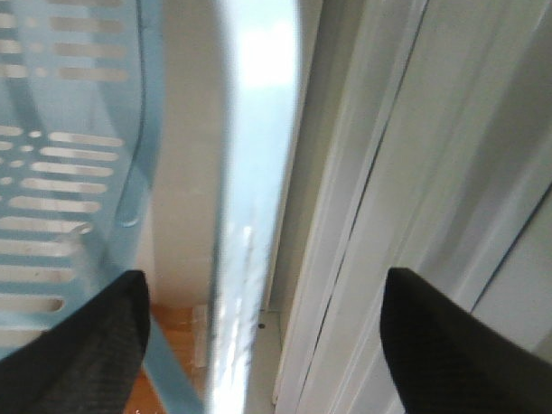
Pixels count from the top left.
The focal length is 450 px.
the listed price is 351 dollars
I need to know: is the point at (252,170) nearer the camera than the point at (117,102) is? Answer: yes
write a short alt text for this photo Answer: close-up of slotted light blue plastic beside pale vertical panels, with two dark gripper tips at the bottom.
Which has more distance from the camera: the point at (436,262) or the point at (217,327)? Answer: point at (436,262)
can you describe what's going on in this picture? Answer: a pale blue plastic item with rows of rounded slots fills the left side, very close to the camera. pale upright panels run down the middle and right, and two dark, blurry gripper fingers poke in at the bottom. a bit of orange-brown surface shows low down behind the blue plastic.
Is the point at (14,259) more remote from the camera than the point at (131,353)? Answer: yes
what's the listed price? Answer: 351 dollars
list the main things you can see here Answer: slotted light blue plastic item, pale upright panels, two dark gripper fingers, orange-brown surface
